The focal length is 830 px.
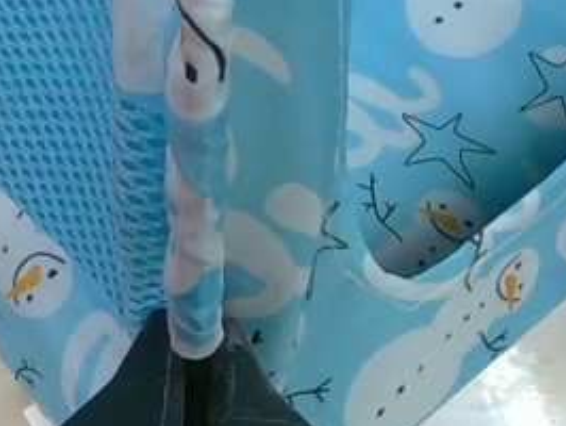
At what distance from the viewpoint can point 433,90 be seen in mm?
251

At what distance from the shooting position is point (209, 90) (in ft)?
0.326

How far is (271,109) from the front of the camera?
12.8 centimetres

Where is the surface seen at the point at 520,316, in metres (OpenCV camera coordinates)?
(0.061, 0.027, 0.225)

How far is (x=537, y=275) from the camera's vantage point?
0.219m

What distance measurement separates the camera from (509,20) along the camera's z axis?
256 mm

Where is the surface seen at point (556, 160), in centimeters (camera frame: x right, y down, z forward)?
(7.7, -1.5, 24.7)

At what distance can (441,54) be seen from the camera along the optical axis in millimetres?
253

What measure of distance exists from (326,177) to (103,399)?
0.063m

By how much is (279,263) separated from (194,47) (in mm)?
60

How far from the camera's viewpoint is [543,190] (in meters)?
0.199

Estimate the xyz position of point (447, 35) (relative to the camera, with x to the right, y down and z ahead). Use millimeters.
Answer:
(48, -53, 255)

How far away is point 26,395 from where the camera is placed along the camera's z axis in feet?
0.759

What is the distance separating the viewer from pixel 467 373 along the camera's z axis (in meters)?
0.224
